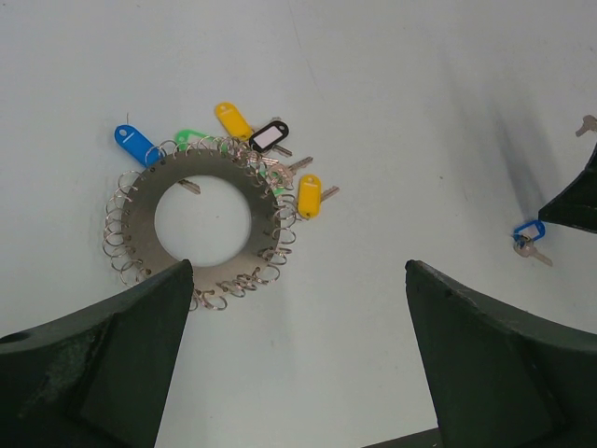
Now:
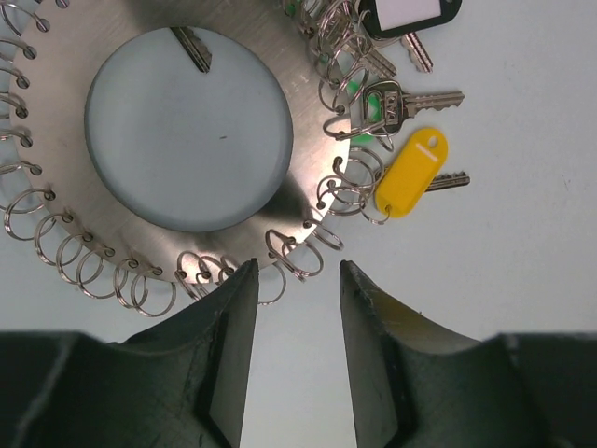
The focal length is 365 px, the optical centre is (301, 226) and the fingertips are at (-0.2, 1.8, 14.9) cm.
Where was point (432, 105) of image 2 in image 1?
[300, 166]
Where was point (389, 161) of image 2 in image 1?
[296, 194]
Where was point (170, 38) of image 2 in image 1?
[179, 187]
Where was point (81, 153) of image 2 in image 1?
[157, 244]
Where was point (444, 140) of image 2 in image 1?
[315, 177]
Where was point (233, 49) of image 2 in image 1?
[207, 179]
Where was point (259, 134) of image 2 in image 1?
[233, 208]
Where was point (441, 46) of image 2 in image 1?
[290, 144]
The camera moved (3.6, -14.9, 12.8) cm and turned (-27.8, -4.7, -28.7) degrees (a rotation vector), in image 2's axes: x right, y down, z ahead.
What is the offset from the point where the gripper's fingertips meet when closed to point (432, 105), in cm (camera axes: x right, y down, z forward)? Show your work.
Match in image 1: (300, 166)
Lens distortion: small
With the camera's turn undone = (300, 166) rotated by (27.8, 4.7, 28.7) degrees = (420, -25)
Parallax in y = -25 - 105 = -130 px
Pixels from centre = -25 - 226 = -251 px
Depth = (focal length * move down - pixels from centre * move ahead) / parallax = (365 * (-14.9) - (-251) * 12.8) / (-130) = (-5438.5 - (-3212.8)) / (-130) = -2225.7 / (-130) = 17.1 cm
Right of the camera = (x - centre x) * depth / focal length = (432 - 301) * 17.1 / 365 = 6.1 cm
Down from the camera = (y - centre y) * depth / focal length = (105 - 226) * 17.1 / 365 = -5.7 cm
Offset = (right, down, depth) - fingertips = (6.1, -5.7, 17.1) - (-0.2, 1.8, 14.9) = (6.3, -7.5, 2.2) cm
If I closed now, would that point be between the fingertips? no
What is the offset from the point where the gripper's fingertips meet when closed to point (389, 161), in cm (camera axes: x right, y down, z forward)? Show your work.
Match in image 1: (296, 194)
Lens distortion: small
With the camera's turn undone = (296, 194) rotated by (27.8, 4.7, 28.7) degrees = (396, 9)
Parallax in y = 9 - 161 = -152 px
Pixels from centre = 9 - 226 = -217 px
Depth = (focal length * move down - pixels from centre * move ahead) / parallax = (365 * (-14.9) - (-217) * 12.8) / (-152) = (-5438.5 - (-2777.6)) / (-152) = -2660.9 / (-152) = 17.5 cm
Right of the camera = (x - centre x) * depth / focal length = (389 - 301) * 17.5 / 365 = 4.2 cm
Down from the camera = (y - centre y) * depth / focal length = (161 - 226) * 17.5 / 365 = -3.1 cm
Offset = (right, down, depth) - fingertips = (4.2, -3.1, 17.5) - (-0.2, 1.8, 14.9) = (4.4, -4.9, 2.6) cm
If I closed now, would that point be between the fingertips? no
